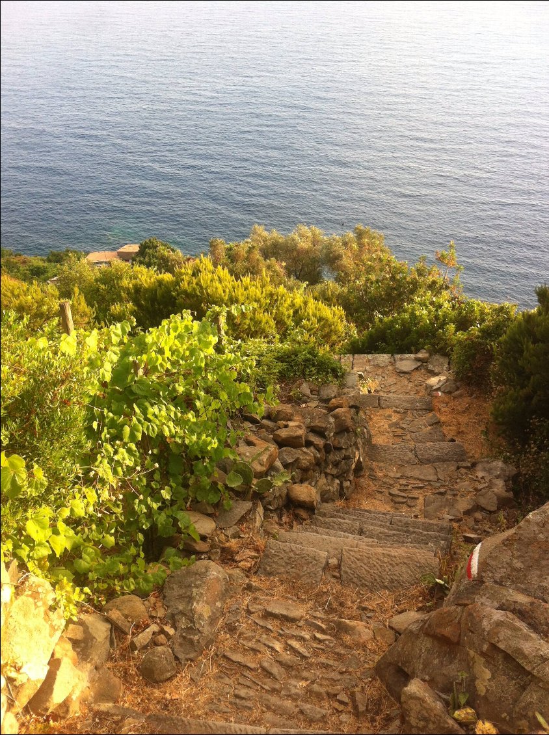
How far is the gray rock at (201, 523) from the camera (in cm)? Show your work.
Edge pixels: (191, 510), (208, 537)
Actual size: about 22.4 cm
Apparent size = sqrt((208 - 191)^2 + (537 - 510)^2) = 32 px
Focal length: about 540 px
Depth = focal length * actual size / apparent size = 540 * 22.4 / 32 = 378.0 cm
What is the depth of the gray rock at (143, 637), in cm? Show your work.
Edge pixels: (130, 648), (159, 627)
Actual size: about 18.8 cm
Apparent size = sqrt((159 - 130)^2 + (648 - 627)^2) = 36 px
Depth = focal length * actual size / apparent size = 540 * 18.8 / 36 = 282.0 cm
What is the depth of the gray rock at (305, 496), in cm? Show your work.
Edge pixels: (287, 496), (319, 496)
Actual size: about 28.6 cm
Apparent size = 319 - 287 = 32 px
Depth = focal length * actual size / apparent size = 540 * 28.6 / 32 = 482.6 cm
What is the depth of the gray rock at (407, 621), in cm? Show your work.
Edge pixels: (396, 633), (425, 612)
Actual size: about 21.0 cm
Apparent size = sqrt((425 - 396)^2 + (633 - 612)^2) = 36 px
Depth = focal length * actual size / apparent size = 540 * 21.0 / 36 = 315.0 cm
